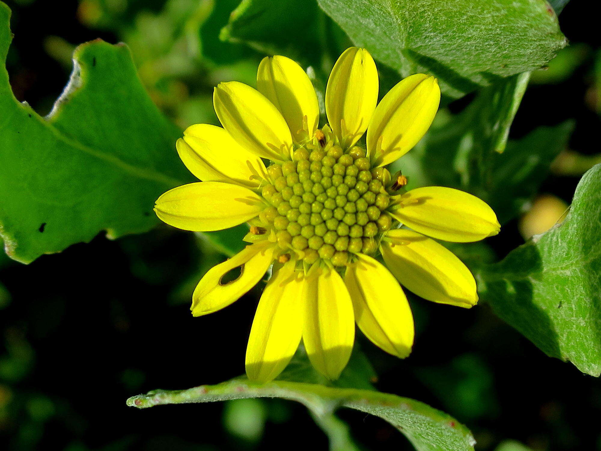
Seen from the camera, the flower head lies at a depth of 7.9 cm.
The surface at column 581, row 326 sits 7.5 cm from the camera.
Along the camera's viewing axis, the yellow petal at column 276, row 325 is 7.4 cm out.
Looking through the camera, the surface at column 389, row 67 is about 8.4 cm away.
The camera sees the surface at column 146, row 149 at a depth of 9.2 cm.
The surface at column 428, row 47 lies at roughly 7.8 cm from the camera.
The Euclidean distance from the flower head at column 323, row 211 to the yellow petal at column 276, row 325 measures 1.2 cm.
